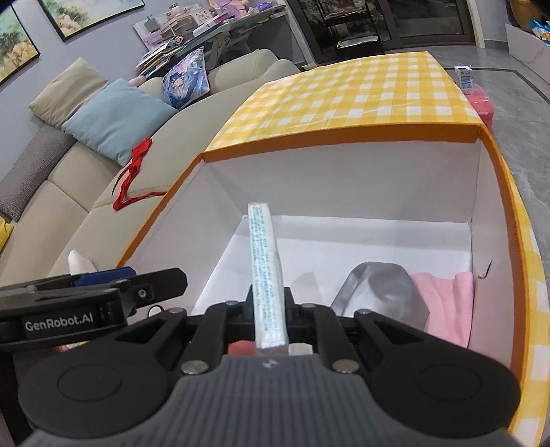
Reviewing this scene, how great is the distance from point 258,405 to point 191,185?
10.50 inches

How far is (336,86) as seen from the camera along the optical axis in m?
0.533

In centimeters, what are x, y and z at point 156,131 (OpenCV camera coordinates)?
(-52.2, -46.4, 104.5)

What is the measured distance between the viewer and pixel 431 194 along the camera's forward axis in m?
0.192

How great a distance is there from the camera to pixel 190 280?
0.288 metres

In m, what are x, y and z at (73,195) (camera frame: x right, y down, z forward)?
(-0.847, -0.156, 0.862)

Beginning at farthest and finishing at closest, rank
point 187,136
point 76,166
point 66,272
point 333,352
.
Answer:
point 76,166 > point 187,136 > point 66,272 > point 333,352

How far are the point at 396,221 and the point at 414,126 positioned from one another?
108 millimetres

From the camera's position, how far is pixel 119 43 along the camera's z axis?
44.82 inches

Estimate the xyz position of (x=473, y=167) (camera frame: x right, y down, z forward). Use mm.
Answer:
(158, -50, 150)

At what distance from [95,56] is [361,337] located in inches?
71.76

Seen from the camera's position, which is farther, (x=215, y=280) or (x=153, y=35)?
(x=153, y=35)

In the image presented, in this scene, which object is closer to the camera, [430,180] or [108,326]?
[108,326]

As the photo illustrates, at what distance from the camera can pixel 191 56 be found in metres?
1.084

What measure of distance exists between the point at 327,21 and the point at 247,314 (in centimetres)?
237.2

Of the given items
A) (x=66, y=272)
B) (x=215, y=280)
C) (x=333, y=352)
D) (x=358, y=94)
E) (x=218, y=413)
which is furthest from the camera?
(x=66, y=272)

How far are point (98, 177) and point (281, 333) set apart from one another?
117.8 cm

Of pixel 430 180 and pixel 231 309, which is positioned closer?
pixel 231 309

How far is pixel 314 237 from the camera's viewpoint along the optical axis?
277 millimetres

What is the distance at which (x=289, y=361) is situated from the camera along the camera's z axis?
59mm

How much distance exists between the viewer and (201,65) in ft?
3.549

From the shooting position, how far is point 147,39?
1283mm

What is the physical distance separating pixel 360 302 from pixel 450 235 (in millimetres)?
125
